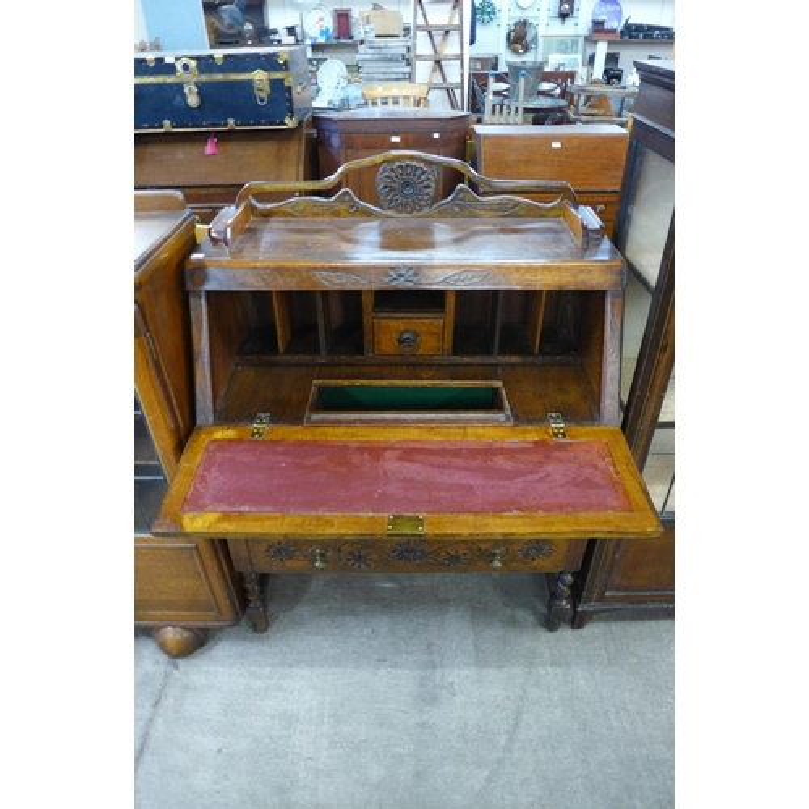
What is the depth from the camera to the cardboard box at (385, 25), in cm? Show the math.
Edges: (361, 17), (402, 17)
Actual size parallel to the image plane ≈ 33.4 cm
Apparent size = 402 − 361 = 41 px
Focal length ≈ 570 px
Depth = focal length × actual size / apparent size = 570 × 33.4 / 41 = 464.3 cm
